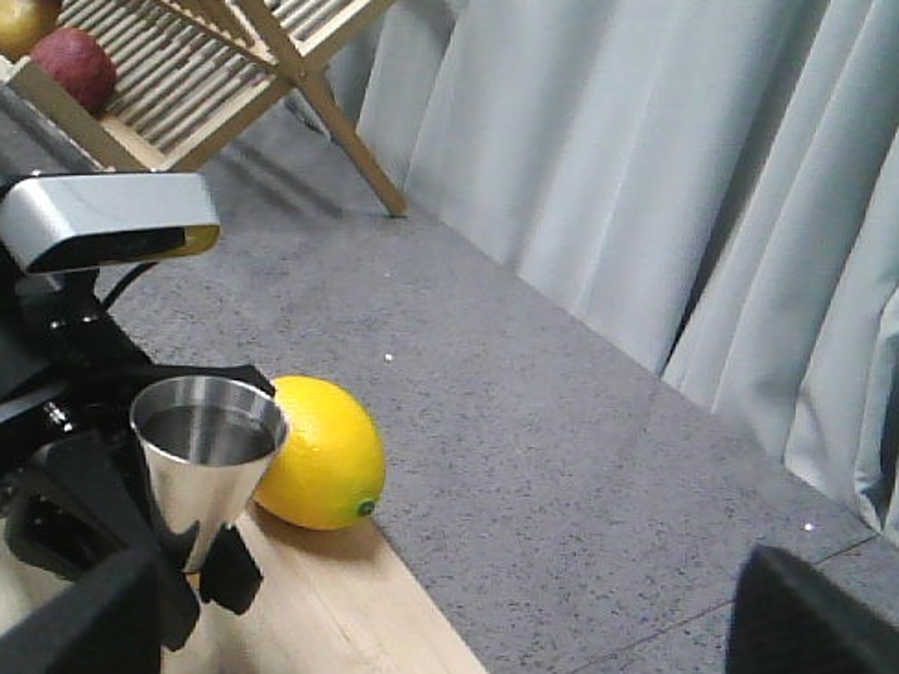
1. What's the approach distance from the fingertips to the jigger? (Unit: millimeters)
Around 173 mm to go.
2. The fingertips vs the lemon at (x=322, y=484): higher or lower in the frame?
In the frame, the fingertips appear lower than the lemon at (x=322, y=484).
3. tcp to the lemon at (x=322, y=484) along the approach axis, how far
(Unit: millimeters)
About 257 mm, forward only.
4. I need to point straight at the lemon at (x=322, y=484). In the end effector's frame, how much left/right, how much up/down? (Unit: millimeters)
It's 59 mm to the left and 119 mm down in the gripper's frame.
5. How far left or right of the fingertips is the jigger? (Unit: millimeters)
My estimate is 80 mm to the left.
